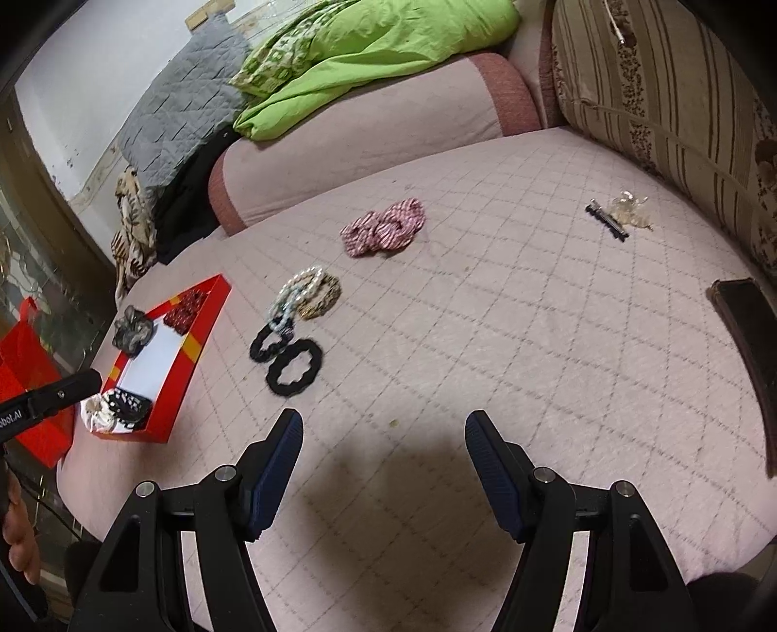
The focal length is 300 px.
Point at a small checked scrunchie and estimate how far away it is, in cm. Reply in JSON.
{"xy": [392, 229], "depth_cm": 28.9}
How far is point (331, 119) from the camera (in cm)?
49.1
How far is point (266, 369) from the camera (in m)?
0.27
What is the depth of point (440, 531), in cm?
12.9
